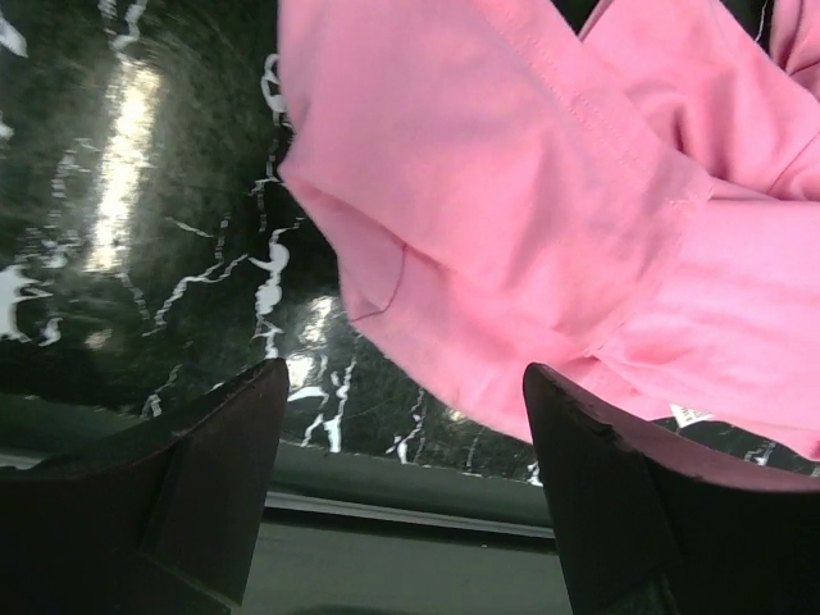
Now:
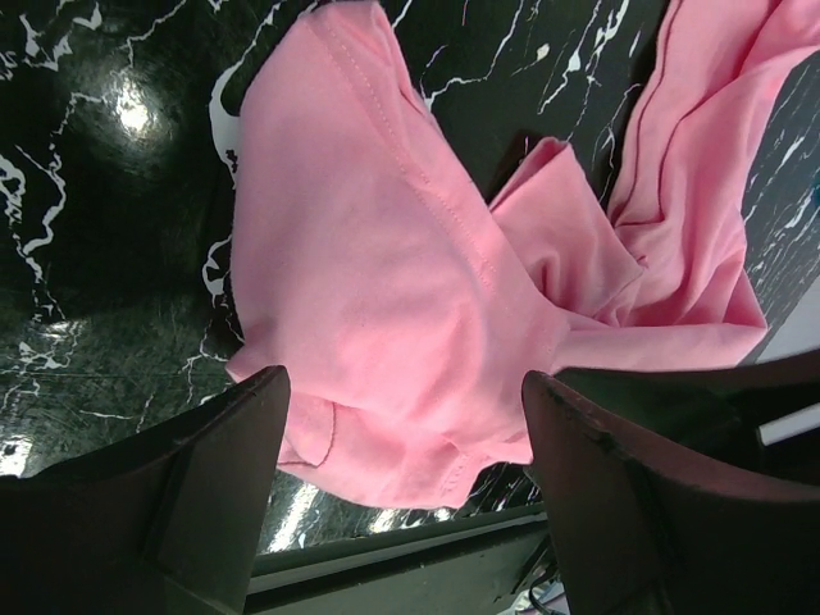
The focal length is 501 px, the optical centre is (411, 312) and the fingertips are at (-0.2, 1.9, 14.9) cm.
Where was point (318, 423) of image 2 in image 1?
[383, 259]
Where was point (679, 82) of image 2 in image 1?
out of view
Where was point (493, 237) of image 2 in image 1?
[583, 64]
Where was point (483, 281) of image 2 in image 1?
[576, 117]
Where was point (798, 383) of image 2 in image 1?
out of view
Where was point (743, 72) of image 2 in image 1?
out of view
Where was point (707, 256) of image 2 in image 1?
out of view
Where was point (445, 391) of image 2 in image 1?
[536, 248]
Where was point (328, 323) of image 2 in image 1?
[381, 134]
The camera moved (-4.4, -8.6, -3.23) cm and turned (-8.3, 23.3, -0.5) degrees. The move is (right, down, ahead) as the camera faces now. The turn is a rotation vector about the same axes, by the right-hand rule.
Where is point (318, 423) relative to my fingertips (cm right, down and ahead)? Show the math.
Match in image 1: (383, 259)
Lens distortion: small
Without the rotation = (383, 259) rotated by (8.3, -23.3, 0.5) degrees = (158, 171)
Disparity in y = 171 - 423 = -252 px
Pixels from centre = 171 - 312 = -141 px
Depth = (focal length * move down - pixels from centre * move ahead) / disparity = (501 * (-8.6) - (-141) * (-3.23)) / (-252) = (-4308.6 - 455.43) / (-252) = -4764.03 / (-252) = 18.9 cm
Right of the camera = (x - centre x) * depth / focal length = (318 - 411) * 18.9 / 501 = -3.5 cm
Down from the camera = (y - centre y) * depth / focal length = (423 - 312) * 18.9 / 501 = 4.2 cm
From the fingertips = (right, down, depth) - fingertips = (-3.5, 4.2, 18.9) - (-0.2, 1.9, 14.9) = (-3.3, 2.3, 4.0) cm
Between the fingers? no
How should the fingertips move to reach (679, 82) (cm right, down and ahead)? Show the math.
Match in image 1: out of view, so can't triangulate
Depth by eye ~ 24.1 cm
Right of the camera ~ 13.1 cm
Down from the camera ~ -11.2 cm
From the fingertips = (right, down, depth) - fingertips = (13.1, -11.2, 24.1) - (-0.2, 1.9, 14.9) = (13.3, -13.1, 9.2) cm
Between the fingers? no
